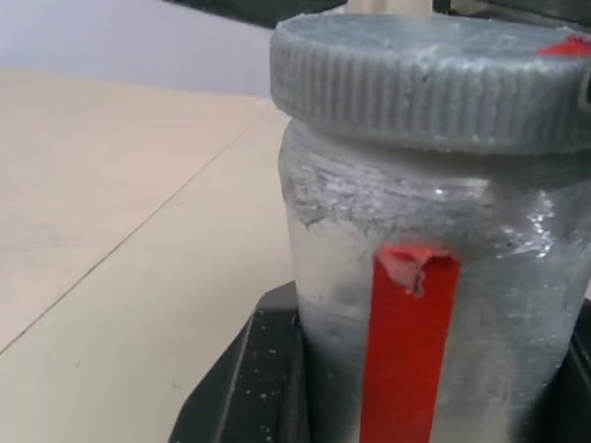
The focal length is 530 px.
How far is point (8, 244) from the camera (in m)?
0.331
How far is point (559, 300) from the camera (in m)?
0.063
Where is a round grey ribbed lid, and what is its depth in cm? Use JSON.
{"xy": [506, 90], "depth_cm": 5.1}
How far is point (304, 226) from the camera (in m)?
0.064
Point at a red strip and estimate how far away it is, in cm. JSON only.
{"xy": [413, 276], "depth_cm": 5.7}
